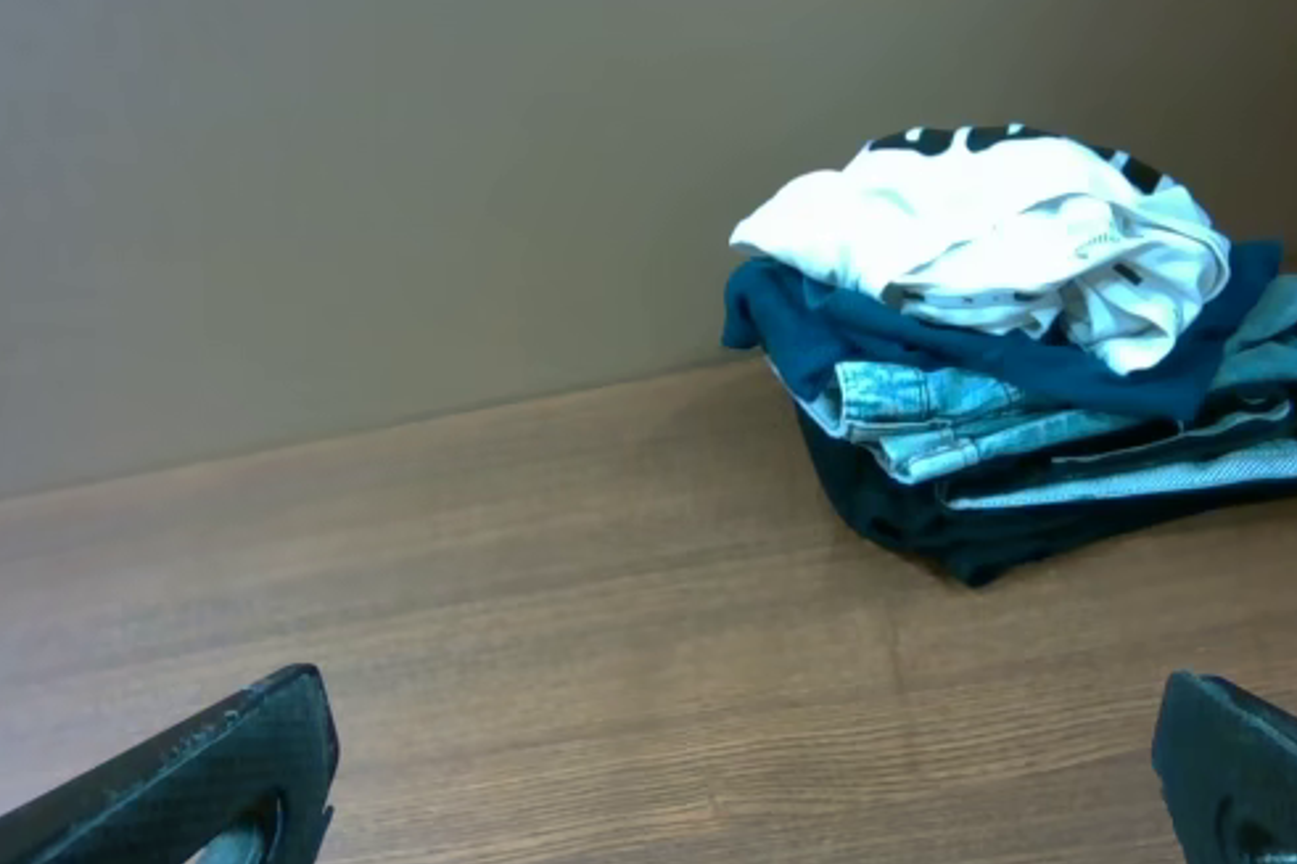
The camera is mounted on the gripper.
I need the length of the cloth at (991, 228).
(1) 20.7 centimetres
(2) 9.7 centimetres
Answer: 1
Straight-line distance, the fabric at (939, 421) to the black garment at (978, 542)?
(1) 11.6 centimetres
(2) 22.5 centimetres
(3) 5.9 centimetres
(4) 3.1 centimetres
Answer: 3
